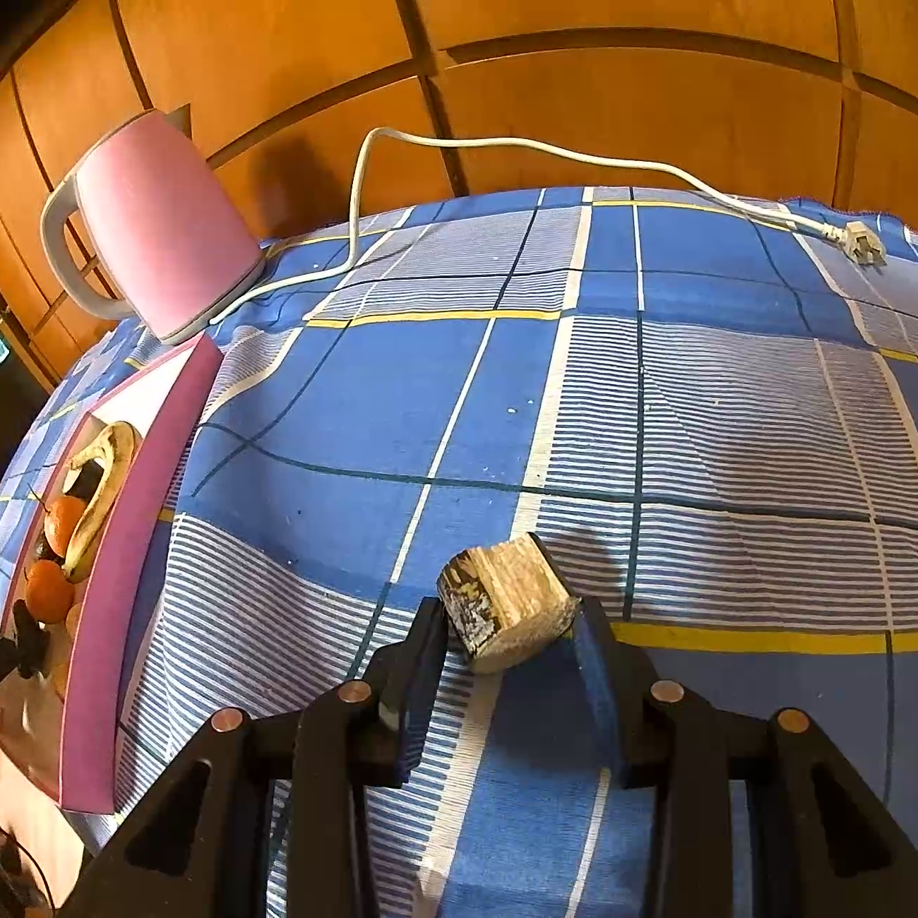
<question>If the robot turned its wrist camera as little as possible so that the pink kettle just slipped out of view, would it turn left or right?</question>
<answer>right</answer>
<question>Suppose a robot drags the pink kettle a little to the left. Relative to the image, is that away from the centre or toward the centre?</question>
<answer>away from the centre</answer>
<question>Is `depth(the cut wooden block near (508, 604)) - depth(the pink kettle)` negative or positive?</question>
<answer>negative</answer>
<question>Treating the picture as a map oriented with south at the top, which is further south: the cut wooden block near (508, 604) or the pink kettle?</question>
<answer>the pink kettle</answer>
